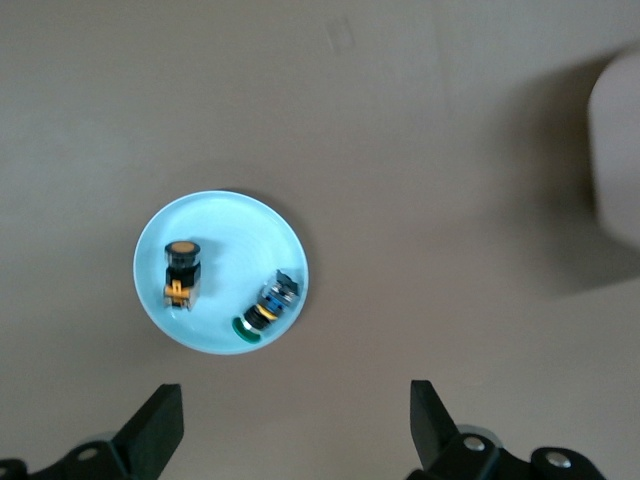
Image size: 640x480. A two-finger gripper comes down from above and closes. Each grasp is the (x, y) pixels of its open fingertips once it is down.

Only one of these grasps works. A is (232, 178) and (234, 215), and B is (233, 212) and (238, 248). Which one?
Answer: A

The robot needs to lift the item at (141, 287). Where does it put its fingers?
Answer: [[249, 289], [302, 320]]

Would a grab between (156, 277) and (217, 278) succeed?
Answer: Yes

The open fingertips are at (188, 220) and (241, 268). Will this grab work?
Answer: No

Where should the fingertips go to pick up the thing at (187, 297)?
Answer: [[162, 268], [211, 274]]

